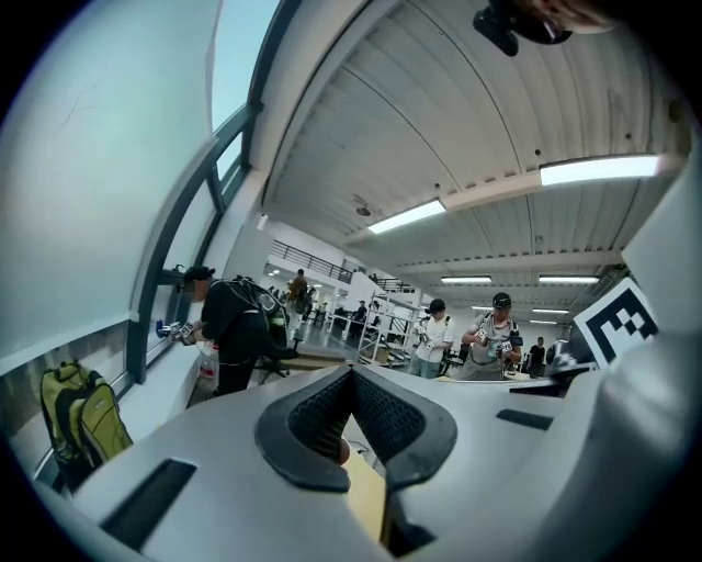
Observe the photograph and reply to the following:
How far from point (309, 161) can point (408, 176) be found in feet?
4.07

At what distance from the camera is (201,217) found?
1.14m

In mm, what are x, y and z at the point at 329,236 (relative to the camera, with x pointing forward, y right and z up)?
(3522, -426, 1087)

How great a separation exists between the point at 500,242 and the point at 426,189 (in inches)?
66.16

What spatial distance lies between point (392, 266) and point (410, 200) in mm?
2555

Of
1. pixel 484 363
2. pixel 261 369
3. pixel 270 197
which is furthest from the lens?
pixel 270 197

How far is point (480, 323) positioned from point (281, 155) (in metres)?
2.87

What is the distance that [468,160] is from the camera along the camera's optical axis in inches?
46.82

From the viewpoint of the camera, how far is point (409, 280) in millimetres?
4731

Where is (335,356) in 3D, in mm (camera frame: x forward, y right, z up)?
(3319, -293, -1470)

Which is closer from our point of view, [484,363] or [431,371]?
[484,363]

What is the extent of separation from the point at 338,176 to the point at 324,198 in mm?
599

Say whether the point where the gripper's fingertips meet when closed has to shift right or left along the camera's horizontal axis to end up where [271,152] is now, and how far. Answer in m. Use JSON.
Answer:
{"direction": "left", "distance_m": 0.846}

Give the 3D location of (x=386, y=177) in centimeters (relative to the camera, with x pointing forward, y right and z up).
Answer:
(177.7, 45.6, 132.5)

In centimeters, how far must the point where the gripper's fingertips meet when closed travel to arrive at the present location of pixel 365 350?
438.6

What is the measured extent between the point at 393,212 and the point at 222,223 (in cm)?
232.3

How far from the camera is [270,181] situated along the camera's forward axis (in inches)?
80.94

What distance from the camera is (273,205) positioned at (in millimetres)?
2884

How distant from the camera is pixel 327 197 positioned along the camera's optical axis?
96.87 inches

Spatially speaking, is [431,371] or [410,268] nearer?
[431,371]

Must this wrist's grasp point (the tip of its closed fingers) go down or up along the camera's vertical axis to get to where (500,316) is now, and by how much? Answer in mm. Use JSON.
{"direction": "down", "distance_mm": 243}

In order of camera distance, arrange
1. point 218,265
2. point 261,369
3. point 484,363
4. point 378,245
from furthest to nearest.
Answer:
point 378,245
point 261,369
point 218,265
point 484,363

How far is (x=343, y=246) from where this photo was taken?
378.2 centimetres

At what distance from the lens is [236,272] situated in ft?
5.36

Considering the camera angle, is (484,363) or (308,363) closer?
(484,363)

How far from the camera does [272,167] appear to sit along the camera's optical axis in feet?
5.69

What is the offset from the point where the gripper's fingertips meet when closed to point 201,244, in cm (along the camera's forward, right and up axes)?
(123.7, -152.8, 48.7)
